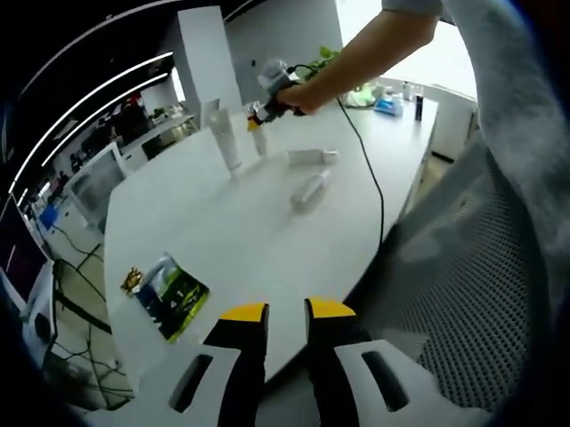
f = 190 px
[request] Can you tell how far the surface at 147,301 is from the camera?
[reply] Around 9.5 in.
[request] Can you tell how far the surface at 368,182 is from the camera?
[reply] Around 15.0 in.
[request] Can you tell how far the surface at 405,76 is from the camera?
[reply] Around 58.0 in.
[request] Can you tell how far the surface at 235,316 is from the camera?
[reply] Around 3.4 in.
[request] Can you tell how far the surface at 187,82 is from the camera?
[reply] Around 81.4 in.
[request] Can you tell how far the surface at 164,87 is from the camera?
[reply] Around 143.2 in.
